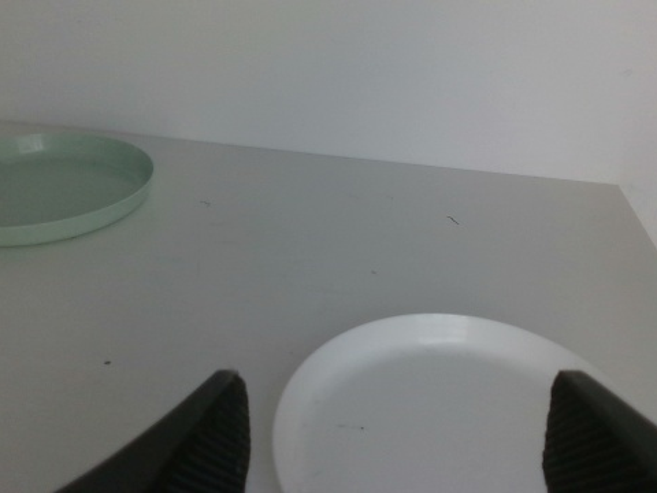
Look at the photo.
How much distance separates the camera from the white bowl at (438, 370), in m?
0.370 m
Nearer to camera: the point at (107, 345), or the point at (322, 147)?
The point at (107, 345)
Report the depth value at the point at (622, 33). (in m)
0.561 m
Can you tell how far the point at (400, 255) is from the camera, in m?
0.493 m
what is distance of the point at (233, 47) to the camera
(in m)
0.622 m
Could you check if the point at (108, 200) is closer to the camera than 0.36 m?
No
At what distance from the camera does the point at (575, 345) appear, in m?
0.402 m
